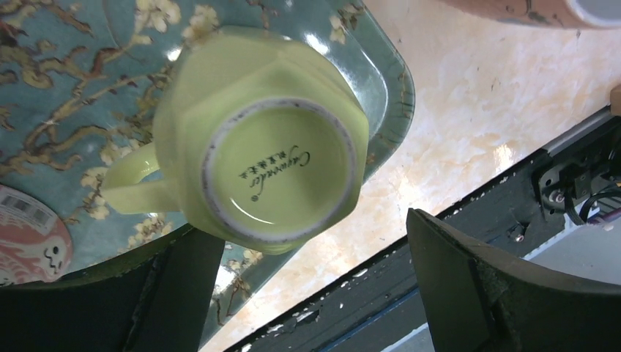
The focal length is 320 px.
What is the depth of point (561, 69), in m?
0.260
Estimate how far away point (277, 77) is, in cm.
8.5
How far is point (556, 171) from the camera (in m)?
0.296
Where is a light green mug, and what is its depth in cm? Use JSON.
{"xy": [263, 139], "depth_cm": 8.9}
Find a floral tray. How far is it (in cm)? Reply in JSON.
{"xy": [66, 66], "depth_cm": 15.8}
